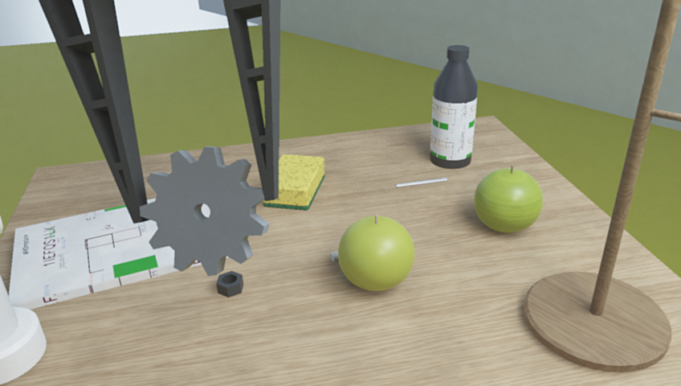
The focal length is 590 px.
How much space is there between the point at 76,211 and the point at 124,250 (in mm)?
148

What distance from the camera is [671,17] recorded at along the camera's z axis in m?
0.423

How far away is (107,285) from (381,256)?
0.993 feet

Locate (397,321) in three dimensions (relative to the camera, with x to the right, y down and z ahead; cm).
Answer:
(5.7, 12.8, 58.6)

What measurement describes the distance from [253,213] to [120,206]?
1.988 feet

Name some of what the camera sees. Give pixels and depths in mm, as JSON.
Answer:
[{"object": "book", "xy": [84, 256], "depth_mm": 679}, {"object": "sponge", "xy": [298, 182], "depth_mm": 774}, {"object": "gear", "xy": [188, 216], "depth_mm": 226}]

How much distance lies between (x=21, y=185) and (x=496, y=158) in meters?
2.400

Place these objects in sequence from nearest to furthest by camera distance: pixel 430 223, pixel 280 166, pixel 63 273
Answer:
pixel 63 273 < pixel 430 223 < pixel 280 166

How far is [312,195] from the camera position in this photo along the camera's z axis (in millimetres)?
789

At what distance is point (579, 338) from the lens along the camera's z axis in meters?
0.538

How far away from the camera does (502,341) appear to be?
1.831ft

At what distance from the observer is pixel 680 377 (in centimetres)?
51.4

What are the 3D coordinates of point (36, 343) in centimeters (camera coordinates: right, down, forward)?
(-28.1, 13.9, 54.5)

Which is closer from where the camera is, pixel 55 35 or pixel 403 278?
pixel 55 35

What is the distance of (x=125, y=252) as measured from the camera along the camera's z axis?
684 mm

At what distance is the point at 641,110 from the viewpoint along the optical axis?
46.2 centimetres

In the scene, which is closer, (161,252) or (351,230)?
(351,230)

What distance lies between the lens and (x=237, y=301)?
0.620 meters
